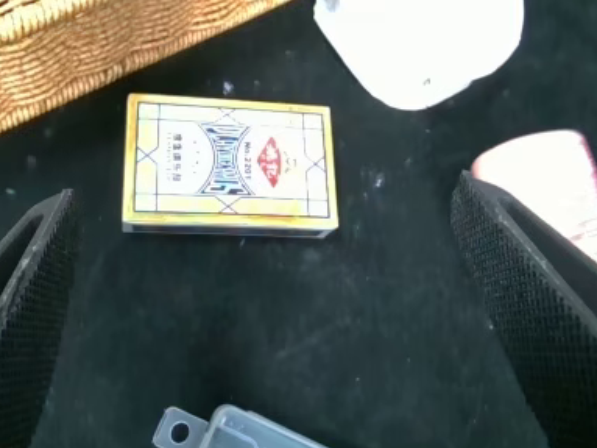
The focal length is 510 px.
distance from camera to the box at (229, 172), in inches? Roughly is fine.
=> 9 inches
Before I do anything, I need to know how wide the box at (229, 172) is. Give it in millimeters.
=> 63 millimeters
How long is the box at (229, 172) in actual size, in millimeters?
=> 94 millimeters
